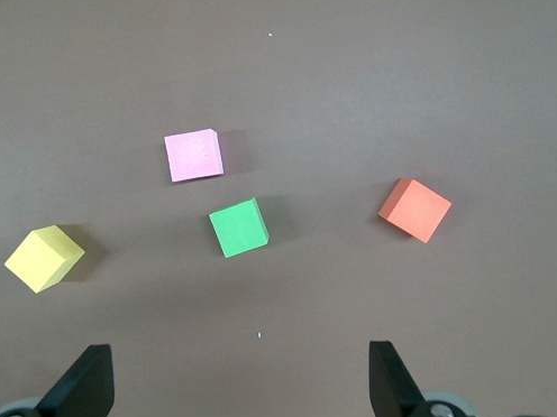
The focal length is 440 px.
Could you tell me the width of the pink block at <193, 151>? Tell me briefly.
Answer:
Somewhere near 6.6 cm.
Distance from the pink block at <193, 151> to the green block at <240, 230>? Tell me briefly.
Answer:
The distance is about 11.9 cm.
For a two-finger grasp, how wide is the green block at <240, 230>? Tell me briefly.
Answer:
Looks like 6.5 cm.
please estimate depth for the green block at <240, 230>
Tell me briefly.
Answer:
Around 56.9 cm.
what depth is the pink block at <193, 151> at
Tell me briefly.
Answer:
Its depth is about 56.4 cm.
